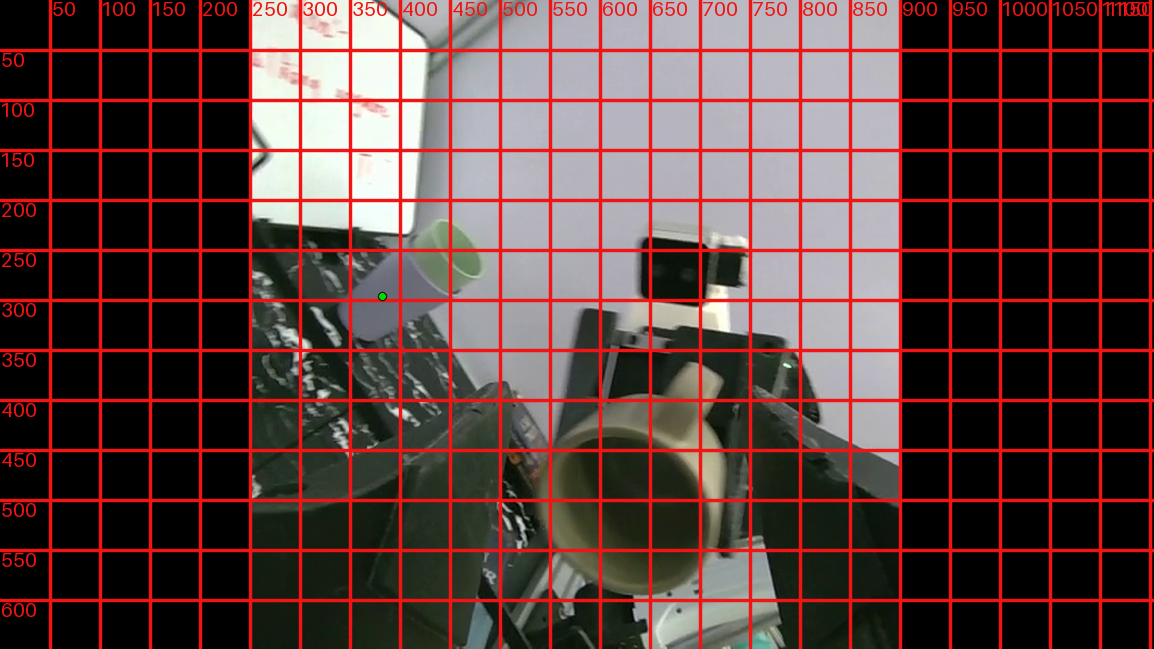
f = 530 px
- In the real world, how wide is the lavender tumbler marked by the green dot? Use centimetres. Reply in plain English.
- Probably around 7.6cm.
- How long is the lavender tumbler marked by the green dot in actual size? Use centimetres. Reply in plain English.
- It's about 17.6cm long.
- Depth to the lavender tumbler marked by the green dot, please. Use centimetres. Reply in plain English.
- 59.4cm or so.
